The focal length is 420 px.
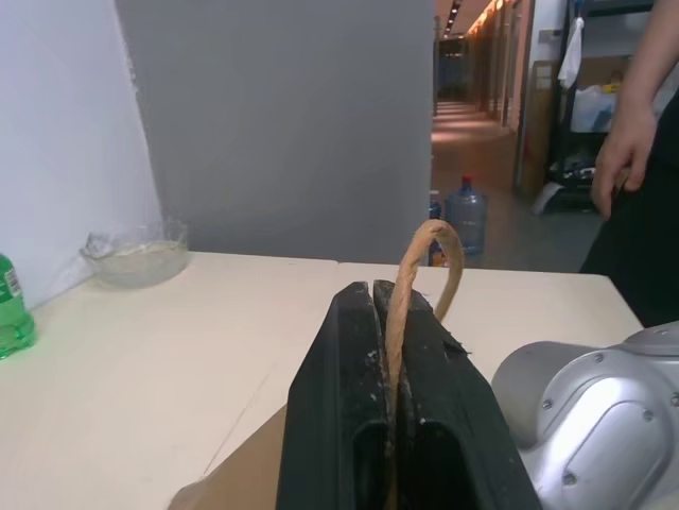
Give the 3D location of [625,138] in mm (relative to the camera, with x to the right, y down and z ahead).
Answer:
(433, -179, 623)

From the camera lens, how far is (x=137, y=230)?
2.539ft

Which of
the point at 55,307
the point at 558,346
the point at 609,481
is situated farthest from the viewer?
the point at 55,307

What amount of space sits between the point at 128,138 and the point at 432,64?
551mm

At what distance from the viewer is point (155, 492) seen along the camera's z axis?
31.3cm

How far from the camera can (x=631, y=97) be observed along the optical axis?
24.12 inches

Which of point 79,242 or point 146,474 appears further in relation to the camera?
point 79,242

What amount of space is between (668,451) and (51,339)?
60.9cm

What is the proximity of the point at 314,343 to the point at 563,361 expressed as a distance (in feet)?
0.482

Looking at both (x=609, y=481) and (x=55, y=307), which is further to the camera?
(x=55, y=307)

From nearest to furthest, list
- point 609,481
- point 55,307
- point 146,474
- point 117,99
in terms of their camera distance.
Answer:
1. point 609,481
2. point 146,474
3. point 55,307
4. point 117,99

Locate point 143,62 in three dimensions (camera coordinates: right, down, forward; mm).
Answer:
(-352, -352, 745)

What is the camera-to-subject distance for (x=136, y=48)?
2.417ft

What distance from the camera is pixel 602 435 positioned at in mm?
165

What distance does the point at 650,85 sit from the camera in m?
0.599

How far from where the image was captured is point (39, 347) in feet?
1.654

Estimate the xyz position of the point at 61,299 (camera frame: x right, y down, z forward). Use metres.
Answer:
(-0.417, 0.063, 0.620)

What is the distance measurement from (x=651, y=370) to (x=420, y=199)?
2.048 ft

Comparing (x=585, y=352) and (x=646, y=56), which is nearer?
(x=585, y=352)

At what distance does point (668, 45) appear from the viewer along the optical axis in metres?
0.583

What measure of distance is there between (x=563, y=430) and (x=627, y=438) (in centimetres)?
2.4

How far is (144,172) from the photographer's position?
79.6 centimetres

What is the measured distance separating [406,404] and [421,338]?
14 mm
